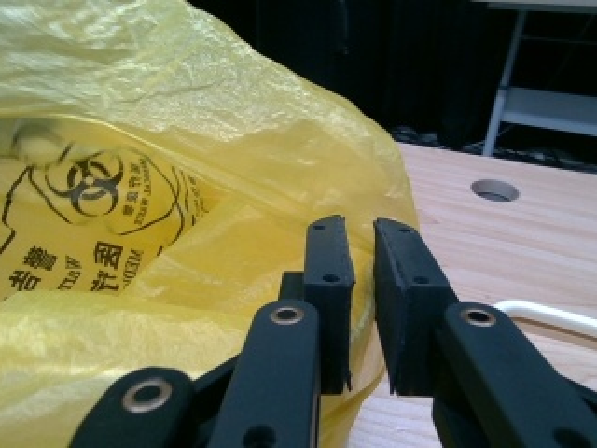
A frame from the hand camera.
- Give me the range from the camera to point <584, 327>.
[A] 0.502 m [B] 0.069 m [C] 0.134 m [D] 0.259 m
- [D] 0.259 m
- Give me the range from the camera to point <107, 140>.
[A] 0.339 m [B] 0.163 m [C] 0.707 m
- [B] 0.163 m
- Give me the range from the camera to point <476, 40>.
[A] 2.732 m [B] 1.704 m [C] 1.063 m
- [B] 1.704 m
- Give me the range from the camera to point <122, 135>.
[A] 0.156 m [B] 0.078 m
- [A] 0.156 m
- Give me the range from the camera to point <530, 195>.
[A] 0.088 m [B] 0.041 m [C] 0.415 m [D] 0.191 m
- [C] 0.415 m
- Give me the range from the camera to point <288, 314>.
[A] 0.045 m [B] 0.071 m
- [B] 0.071 m
